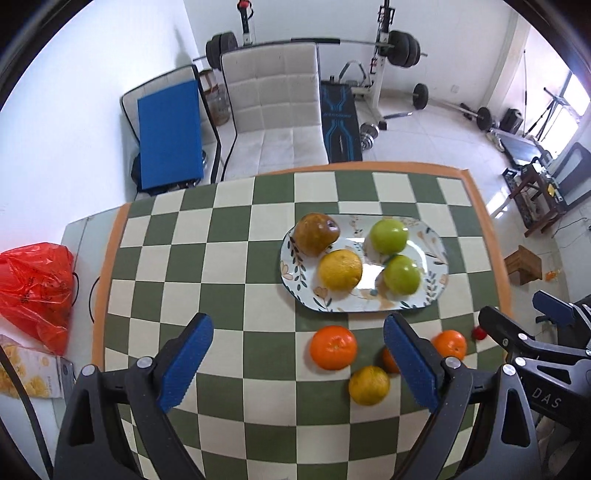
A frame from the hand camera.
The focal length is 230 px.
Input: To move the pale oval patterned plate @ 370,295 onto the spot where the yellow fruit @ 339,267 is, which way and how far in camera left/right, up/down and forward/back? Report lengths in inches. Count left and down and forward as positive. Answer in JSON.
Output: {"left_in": 2.2, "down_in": -1.9, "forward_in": -1.5}
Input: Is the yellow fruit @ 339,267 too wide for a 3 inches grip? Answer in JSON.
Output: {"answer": false}
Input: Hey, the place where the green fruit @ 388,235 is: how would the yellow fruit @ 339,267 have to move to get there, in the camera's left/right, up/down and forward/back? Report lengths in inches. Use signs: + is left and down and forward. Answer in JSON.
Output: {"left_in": -3.2, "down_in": -1.7, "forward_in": 1.0}
